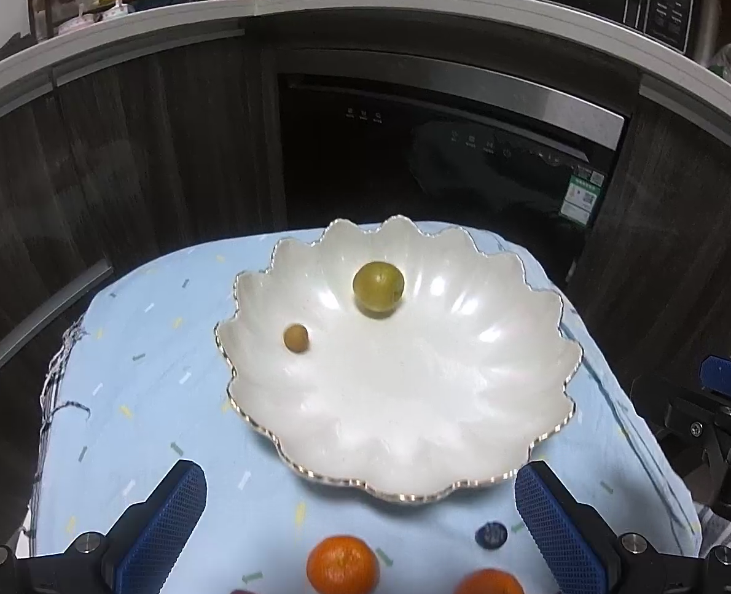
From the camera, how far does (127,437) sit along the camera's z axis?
254mm

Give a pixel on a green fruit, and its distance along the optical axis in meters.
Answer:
(378, 287), 0.346 meters

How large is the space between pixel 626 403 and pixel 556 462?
0.116 m

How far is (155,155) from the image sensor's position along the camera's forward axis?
0.538m

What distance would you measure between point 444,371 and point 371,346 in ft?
0.226

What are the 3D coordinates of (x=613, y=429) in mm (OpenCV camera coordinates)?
(228, 110, 274)

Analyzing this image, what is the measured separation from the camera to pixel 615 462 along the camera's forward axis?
0.815ft

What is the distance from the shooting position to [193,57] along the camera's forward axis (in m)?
0.500

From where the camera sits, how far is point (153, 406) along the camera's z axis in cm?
27.9

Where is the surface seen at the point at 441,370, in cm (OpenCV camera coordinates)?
(6.6, 6.3, 32.0)

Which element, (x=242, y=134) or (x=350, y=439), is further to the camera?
(x=242, y=134)

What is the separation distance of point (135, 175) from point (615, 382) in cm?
72.6

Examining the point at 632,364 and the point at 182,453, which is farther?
the point at 632,364

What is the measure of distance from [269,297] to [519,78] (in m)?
0.419

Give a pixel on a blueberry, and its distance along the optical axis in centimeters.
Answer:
(491,534), 20.6 centimeters

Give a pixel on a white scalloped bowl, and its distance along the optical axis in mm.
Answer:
(402, 430), 273 mm

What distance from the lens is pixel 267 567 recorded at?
0.193 m

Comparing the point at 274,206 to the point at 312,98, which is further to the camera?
the point at 274,206

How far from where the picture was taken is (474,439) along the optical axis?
26.2cm

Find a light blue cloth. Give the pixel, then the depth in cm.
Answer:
(150, 381), 29.9 cm

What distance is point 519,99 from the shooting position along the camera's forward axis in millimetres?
428
